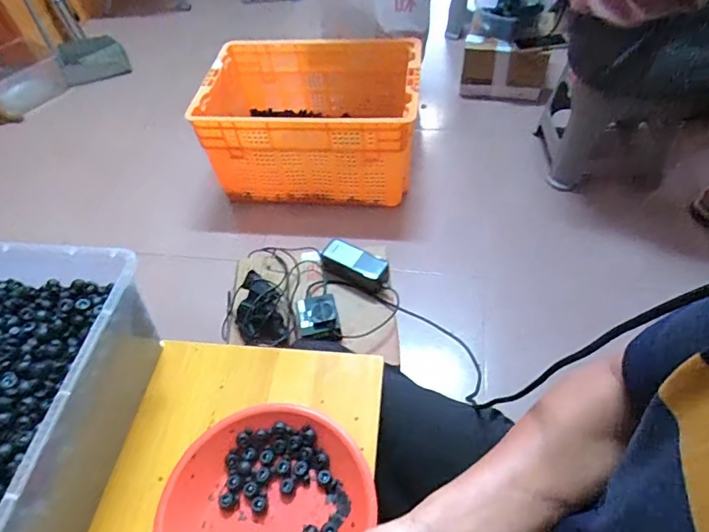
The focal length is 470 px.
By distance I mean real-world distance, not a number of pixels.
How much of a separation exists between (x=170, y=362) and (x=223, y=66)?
3.897 feet

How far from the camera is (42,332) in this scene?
474mm

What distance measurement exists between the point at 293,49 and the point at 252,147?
0.440 m

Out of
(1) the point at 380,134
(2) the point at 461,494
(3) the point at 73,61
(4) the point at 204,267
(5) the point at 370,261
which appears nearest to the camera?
(2) the point at 461,494

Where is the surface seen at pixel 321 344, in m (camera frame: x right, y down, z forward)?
(-0.057, 0.137, 0.822)

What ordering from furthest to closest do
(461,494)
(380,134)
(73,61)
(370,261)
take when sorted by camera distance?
(73,61), (380,134), (370,261), (461,494)

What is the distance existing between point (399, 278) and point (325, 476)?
2.676ft

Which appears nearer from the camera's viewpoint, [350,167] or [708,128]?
[350,167]

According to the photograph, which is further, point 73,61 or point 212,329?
point 73,61

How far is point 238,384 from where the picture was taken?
53.0cm

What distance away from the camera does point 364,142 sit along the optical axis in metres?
1.182

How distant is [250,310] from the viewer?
855mm

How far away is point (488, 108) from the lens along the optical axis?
1.680 m

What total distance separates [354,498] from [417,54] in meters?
1.253

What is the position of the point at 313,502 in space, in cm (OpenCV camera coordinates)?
(-3.9, 22.4, 44.5)

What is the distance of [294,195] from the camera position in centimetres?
136.3

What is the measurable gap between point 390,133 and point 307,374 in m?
0.781

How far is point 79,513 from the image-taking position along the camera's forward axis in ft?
1.347

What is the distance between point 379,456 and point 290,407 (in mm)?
103

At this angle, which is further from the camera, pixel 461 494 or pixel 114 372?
pixel 114 372

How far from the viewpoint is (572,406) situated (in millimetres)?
394

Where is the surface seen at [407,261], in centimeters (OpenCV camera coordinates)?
(14.0, -1.3, 123.4)

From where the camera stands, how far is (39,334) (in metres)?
0.473
